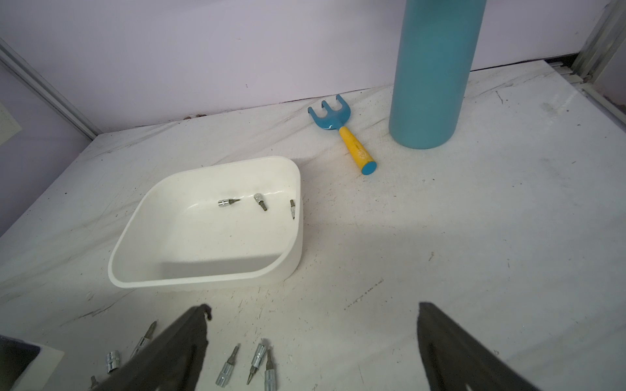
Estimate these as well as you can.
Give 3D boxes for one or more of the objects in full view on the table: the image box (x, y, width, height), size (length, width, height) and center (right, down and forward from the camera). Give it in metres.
- white plastic tray: [108, 156, 195, 134], [0.249, 0.171, 0.067], [-0.128, 0.041, 0.305] m

